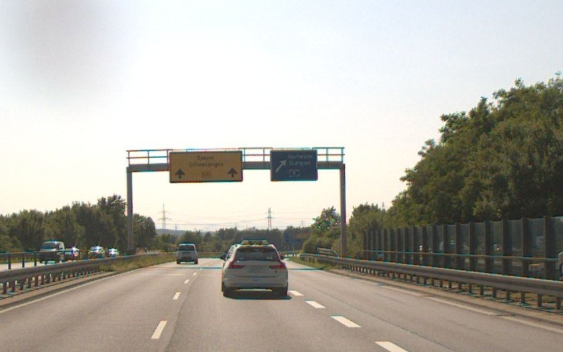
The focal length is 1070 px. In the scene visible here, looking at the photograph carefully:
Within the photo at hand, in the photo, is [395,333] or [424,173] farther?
[424,173]

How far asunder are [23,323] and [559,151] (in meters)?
43.2

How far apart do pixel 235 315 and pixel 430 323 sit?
436 centimetres

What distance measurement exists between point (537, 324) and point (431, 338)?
4.07 m

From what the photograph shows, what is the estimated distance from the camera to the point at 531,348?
16.2m

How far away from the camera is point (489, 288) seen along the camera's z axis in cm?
3233

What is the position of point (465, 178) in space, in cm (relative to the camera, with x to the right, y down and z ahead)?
(1143, 20, 6688)

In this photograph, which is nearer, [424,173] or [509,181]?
[509,181]

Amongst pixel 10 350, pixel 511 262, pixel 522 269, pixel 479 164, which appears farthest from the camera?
pixel 479 164

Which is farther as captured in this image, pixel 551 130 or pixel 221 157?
pixel 221 157

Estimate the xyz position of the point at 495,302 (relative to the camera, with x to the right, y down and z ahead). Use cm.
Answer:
(538, 303, 2698)

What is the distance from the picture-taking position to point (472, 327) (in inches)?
791

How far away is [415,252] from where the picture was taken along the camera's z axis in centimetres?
4479

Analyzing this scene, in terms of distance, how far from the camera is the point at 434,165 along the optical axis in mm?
78668

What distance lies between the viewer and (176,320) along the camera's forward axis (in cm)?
2150

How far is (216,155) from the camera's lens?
76572 mm

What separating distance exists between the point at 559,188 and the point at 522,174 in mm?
2211

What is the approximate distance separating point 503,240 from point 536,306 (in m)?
7.06

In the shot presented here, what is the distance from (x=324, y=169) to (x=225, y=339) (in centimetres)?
5992

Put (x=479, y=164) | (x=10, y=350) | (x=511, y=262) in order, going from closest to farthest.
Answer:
(x=10, y=350)
(x=511, y=262)
(x=479, y=164)

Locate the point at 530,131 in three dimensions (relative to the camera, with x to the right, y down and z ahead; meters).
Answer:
(13.92, -2.38, 60.65)

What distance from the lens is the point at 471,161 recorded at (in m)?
68.3

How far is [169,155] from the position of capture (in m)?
76.0
